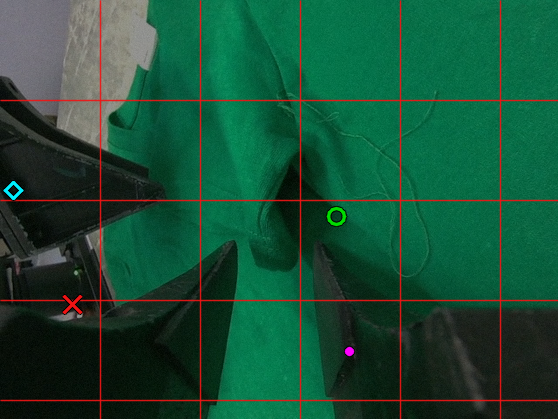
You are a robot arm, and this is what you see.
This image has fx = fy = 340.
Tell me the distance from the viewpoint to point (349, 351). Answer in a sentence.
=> From where the picture was taken, point (349, 351) is about 0.061 metres away.
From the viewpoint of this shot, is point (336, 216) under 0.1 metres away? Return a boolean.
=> False
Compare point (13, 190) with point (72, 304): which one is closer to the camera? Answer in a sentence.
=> Of point (13, 190) and point (72, 304), the shallower in depth is point (13, 190).
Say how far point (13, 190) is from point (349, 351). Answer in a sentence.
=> The vector from point (13, 190) to point (349, 351) has a length of 0.208 metres.
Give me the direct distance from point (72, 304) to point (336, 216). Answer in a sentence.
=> Measured point to point, point (72, 304) and point (336, 216) are 0.391 metres apart.
